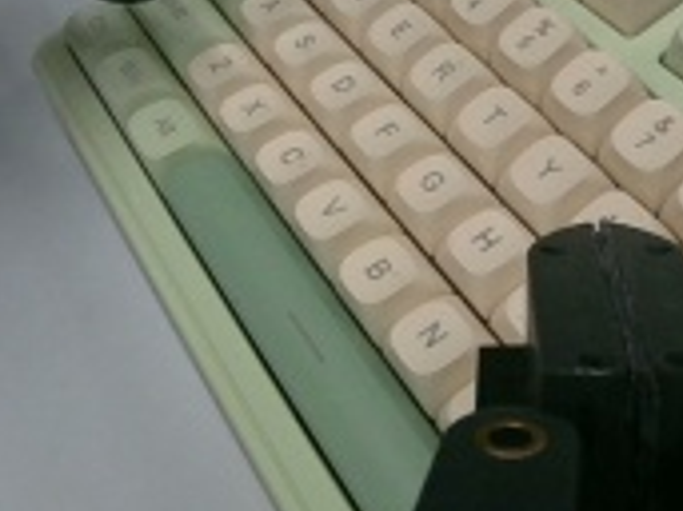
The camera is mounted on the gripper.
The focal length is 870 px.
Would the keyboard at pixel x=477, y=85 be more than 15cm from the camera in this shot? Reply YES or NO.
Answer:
YES
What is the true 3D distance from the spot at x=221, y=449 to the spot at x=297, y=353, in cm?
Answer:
3.9cm
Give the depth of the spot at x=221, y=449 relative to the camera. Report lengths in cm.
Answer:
19.3cm
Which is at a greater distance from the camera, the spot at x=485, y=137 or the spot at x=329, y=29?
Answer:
The spot at x=329, y=29
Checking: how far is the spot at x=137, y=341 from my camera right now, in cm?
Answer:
21.6cm
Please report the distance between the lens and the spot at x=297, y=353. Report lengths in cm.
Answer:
16.6cm
